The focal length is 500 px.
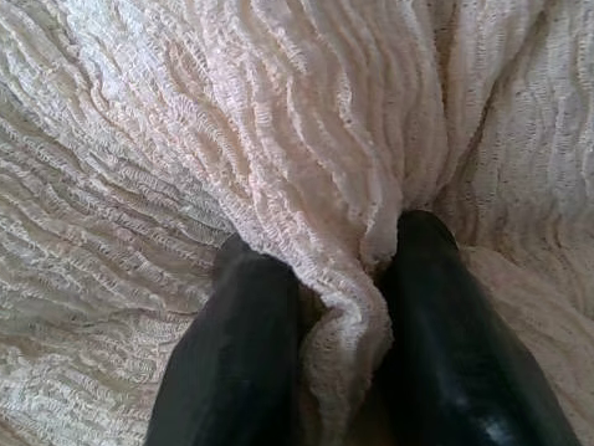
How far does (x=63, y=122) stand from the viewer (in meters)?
0.081

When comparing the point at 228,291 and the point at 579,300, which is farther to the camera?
the point at 579,300

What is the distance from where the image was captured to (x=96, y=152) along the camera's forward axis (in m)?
0.082

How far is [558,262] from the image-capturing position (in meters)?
0.098

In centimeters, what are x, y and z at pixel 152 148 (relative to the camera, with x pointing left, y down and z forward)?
(2.3, -1.2, 7.8)

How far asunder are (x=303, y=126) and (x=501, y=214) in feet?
0.164

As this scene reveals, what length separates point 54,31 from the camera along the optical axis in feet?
0.255

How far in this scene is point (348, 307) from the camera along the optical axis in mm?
64

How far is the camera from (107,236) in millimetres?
86

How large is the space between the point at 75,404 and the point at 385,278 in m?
0.060

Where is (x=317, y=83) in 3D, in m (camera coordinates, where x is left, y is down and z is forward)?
(-0.003, -0.018, 0.066)

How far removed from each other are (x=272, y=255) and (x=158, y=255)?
0.102ft

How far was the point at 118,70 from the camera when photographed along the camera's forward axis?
0.075 meters

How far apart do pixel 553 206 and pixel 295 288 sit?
59 mm

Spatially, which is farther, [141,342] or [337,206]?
[141,342]

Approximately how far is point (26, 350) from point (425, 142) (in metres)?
0.081

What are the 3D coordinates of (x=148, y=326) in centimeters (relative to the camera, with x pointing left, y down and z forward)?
(2.8, 1.9, 9.4)

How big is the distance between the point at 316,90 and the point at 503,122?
0.040m

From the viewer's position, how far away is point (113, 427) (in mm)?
88

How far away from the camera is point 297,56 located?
2.58 inches
